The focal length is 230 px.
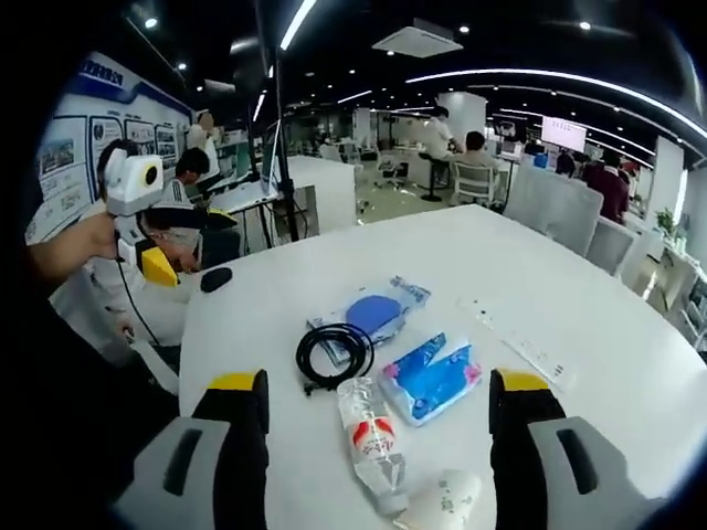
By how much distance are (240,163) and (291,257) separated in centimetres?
115.0

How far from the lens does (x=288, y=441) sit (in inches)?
9.28

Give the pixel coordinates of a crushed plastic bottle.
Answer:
[367, 438]

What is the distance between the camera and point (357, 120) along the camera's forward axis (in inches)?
192.55

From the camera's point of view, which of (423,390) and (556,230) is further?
(556,230)

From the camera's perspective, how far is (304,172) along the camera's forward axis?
201.9cm

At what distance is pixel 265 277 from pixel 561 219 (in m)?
1.14

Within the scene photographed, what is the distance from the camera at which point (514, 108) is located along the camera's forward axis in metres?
3.79

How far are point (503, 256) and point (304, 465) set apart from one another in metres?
0.69

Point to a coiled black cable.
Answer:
[333, 356]

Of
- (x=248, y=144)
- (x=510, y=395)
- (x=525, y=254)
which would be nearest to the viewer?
(x=510, y=395)

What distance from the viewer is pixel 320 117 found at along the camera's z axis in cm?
487.4

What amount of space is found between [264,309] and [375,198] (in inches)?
134.59

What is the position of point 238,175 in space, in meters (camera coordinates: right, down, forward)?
(-0.906, -0.630, 1.287)

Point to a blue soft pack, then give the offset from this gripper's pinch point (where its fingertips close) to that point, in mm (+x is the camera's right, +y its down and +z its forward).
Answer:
[431, 377], offset (66, 90, 160)

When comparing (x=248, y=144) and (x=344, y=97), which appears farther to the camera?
(x=344, y=97)

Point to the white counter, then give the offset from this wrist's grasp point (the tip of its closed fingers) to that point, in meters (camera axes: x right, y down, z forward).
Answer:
(365, 247), offset (-0.036, -0.116, 0.541)

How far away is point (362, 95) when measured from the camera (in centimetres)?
484.9

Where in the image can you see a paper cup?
[443, 502]

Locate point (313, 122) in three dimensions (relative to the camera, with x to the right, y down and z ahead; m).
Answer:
(-1.501, -3.643, 4.848)

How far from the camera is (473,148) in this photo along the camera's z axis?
2.15 m

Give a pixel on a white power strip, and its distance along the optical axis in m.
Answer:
(518, 346), 0.357 m

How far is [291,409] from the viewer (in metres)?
0.28
